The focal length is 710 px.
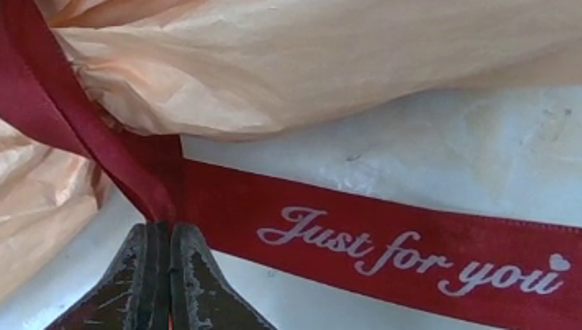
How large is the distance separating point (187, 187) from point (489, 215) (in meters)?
0.075

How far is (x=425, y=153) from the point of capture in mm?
182

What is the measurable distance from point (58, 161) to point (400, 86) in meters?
0.076

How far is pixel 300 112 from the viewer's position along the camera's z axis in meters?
0.149

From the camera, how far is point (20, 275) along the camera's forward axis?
0.547 ft

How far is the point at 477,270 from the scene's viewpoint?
17.7 centimetres

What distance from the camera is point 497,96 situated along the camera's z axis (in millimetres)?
179

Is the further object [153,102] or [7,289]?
[7,289]

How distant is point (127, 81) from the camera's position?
0.143m

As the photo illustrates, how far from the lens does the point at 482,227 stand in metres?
0.177

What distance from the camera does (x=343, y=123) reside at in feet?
0.614

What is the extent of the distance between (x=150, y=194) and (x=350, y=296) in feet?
0.201

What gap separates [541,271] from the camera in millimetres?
174

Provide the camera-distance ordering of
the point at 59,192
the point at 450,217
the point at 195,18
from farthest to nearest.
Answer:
1. the point at 450,217
2. the point at 59,192
3. the point at 195,18

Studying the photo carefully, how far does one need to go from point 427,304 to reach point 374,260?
0.016 meters

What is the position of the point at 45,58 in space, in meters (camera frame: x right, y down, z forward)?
(-0.051, -0.022, 0.142)

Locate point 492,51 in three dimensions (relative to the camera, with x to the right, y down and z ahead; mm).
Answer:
(38, -22, 143)

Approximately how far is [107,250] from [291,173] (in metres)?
0.058

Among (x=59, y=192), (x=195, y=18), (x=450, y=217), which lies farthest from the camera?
(x=450, y=217)

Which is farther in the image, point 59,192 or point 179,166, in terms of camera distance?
point 179,166

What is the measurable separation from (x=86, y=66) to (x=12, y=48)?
0.016m

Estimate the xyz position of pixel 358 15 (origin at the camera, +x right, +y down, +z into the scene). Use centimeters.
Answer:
(1.2, -2.7, 13.0)

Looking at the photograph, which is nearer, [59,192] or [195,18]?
[195,18]
